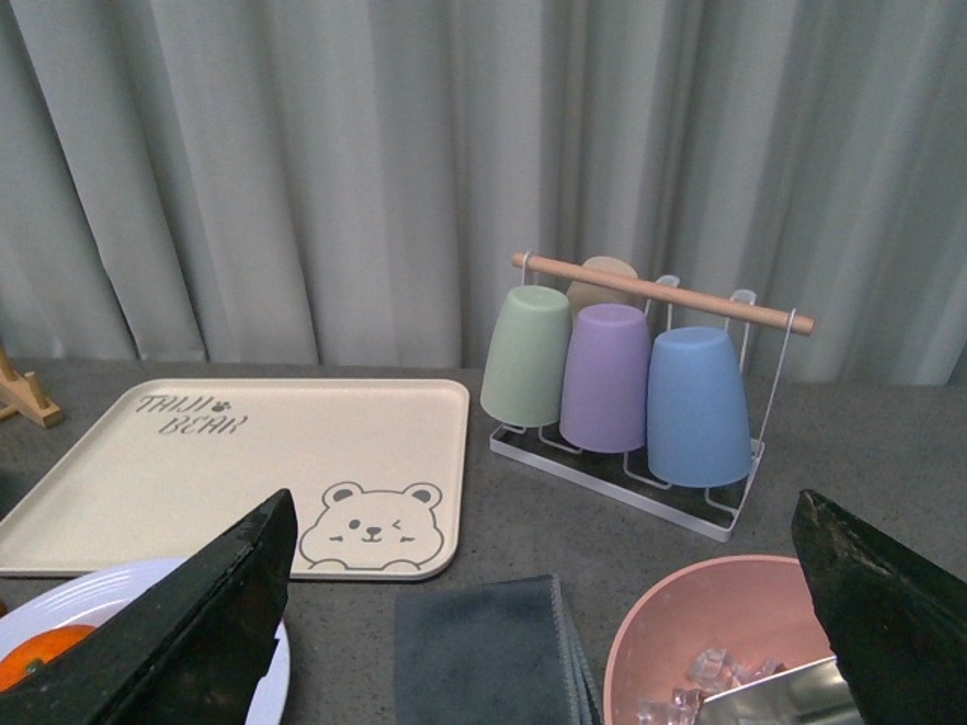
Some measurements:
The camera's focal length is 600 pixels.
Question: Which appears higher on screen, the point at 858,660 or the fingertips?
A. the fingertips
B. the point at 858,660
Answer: A. the fingertips

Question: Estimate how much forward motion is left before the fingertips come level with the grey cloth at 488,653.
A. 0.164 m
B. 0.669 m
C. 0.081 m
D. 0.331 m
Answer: A. 0.164 m

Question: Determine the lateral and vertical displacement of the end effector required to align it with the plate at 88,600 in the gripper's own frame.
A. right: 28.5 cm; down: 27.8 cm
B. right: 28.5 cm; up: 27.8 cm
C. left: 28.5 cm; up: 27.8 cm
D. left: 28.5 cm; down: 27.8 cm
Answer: D. left: 28.5 cm; down: 27.8 cm

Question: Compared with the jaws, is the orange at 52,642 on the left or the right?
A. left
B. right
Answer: A. left

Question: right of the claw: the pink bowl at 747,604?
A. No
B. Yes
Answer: B. Yes

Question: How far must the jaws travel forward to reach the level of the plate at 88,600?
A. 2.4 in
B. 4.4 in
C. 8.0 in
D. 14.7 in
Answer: C. 8.0 in

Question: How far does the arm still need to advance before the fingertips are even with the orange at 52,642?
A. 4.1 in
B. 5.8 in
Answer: B. 5.8 in

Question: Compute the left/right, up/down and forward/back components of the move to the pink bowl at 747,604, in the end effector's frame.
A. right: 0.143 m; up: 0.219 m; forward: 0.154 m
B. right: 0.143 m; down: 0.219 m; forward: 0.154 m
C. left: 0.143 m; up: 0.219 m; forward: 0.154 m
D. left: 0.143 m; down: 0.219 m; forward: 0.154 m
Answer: B. right: 0.143 m; down: 0.219 m; forward: 0.154 m

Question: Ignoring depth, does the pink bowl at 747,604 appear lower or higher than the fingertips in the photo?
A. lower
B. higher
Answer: A. lower

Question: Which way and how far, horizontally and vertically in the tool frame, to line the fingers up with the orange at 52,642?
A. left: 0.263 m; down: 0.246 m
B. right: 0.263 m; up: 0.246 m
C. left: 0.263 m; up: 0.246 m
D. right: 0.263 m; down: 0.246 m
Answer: A. left: 0.263 m; down: 0.246 m

